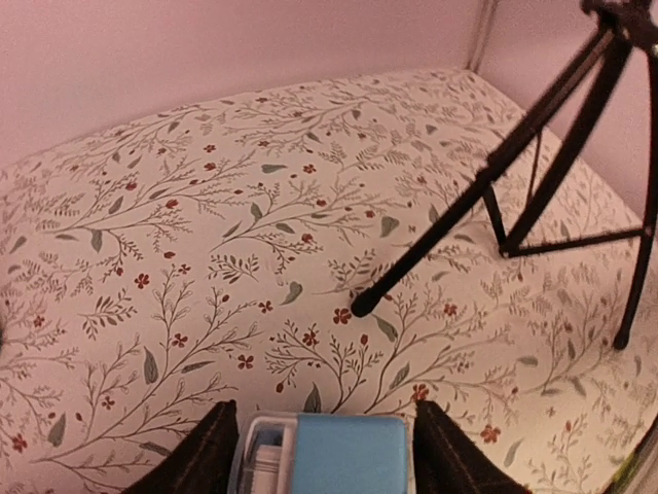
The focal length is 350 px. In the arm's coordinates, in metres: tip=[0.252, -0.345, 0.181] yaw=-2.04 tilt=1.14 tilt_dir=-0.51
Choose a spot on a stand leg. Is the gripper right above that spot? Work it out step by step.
Stand leg: at (622, 337)
Spot straight below the gripper: (305, 459)
Error right in the picture ≈ 0.332 m
Error up in the picture ≈ 0.077 m
Picture right, in the arm's axes = (cos(yaw), sin(yaw)) = (cos(-2.04), sin(-2.04)) = (-0.452, -0.892)
Picture up, in the arm's axes = (-sin(yaw), cos(yaw)) = (0.892, -0.452)
Move = error right × picture right + error up × picture up = 0.332 × (-0.452, -0.892) + 0.077 × (0.892, -0.452) = (-0.081, -0.331) m
Target = tip + move = (0.252, -0.345) + (-0.081, -0.331) = (0.171, -0.676) m
Distance to move = √((-0.081)² + (-0.331)²) = 0.341 m
Lined up (within 0.02 m)? 0.341 ≥ 0.02, so no
